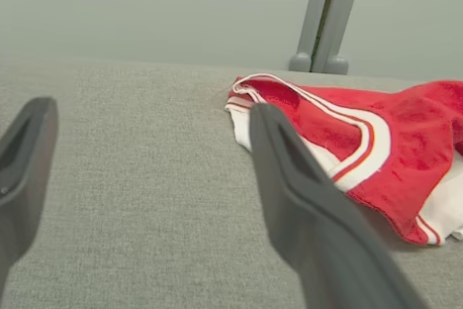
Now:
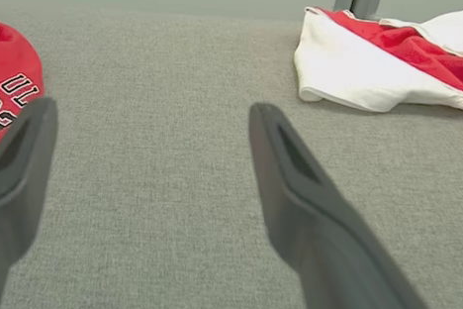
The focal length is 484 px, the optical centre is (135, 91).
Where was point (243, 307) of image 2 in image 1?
out of view
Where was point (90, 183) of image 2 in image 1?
[33, 249]
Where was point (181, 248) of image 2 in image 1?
out of view
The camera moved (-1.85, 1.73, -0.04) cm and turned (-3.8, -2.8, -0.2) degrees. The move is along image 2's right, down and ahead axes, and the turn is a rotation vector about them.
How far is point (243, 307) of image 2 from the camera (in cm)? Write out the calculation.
Match in image 1: out of view, so can't triangulate
Depth ≈ 22.3 cm
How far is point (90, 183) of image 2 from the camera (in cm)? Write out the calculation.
Match in image 1: (33, 249)
Lens distortion: small
Without the rotation = (33, 249) rotated by (3.8, 2.8, 0.2) degrees = (59, 213)
Disparity in x = 59 − 90 = -31 px
Pixels from centre = 59 − 135 = -76 px
Depth = (focal length × move right − pixels from centre × move ahead) / disparity = (484 × (-1.85) − (-76) × (-0.04)) / (-31) = (-895.4 − 3.04) / (-31) = -898.44 / (-31) = 29.0 cm
